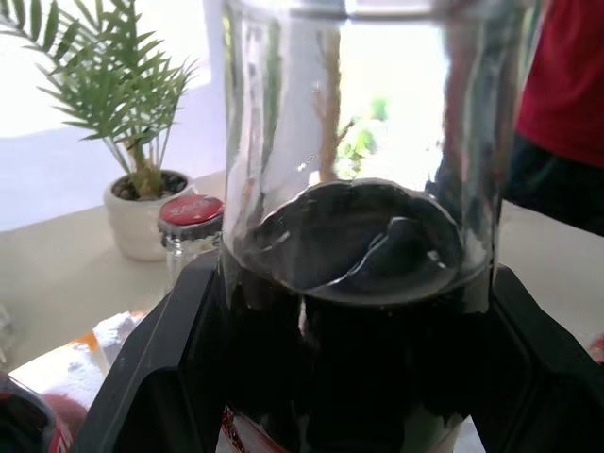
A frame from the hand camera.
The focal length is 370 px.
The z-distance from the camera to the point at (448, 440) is 7.1 cm.
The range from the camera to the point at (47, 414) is 14.7 cm.
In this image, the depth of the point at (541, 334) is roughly 6.4 cm.
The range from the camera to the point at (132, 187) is 43.2 cm.
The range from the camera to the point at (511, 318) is 6.6 cm.
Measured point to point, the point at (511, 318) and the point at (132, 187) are 43.9 cm apart.
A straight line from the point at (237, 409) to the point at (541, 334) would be 5.6 cm long.
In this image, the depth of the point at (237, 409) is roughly 7.0 cm.
